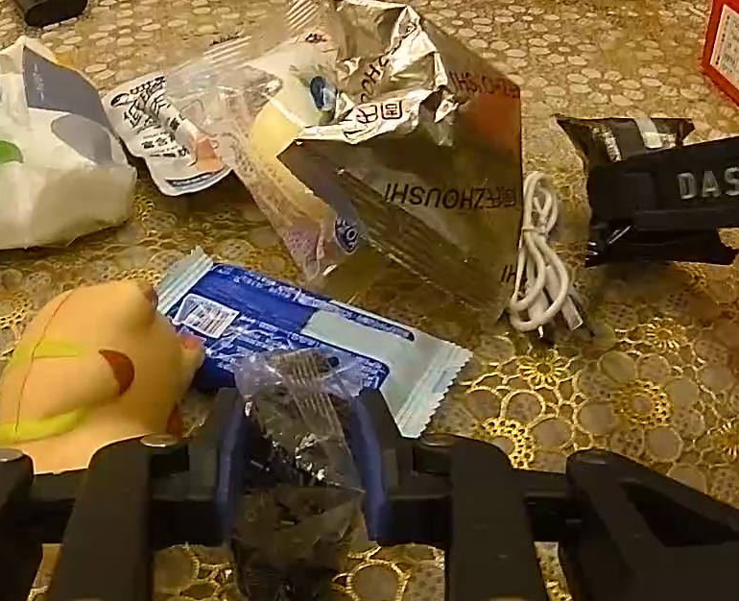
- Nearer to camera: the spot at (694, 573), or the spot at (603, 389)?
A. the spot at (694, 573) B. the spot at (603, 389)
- A
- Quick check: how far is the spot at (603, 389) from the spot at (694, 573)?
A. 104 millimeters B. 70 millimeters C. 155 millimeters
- C
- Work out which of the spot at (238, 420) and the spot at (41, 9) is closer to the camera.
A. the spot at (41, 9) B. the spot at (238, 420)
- B
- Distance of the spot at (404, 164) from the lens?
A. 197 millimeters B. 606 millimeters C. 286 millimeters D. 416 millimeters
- A
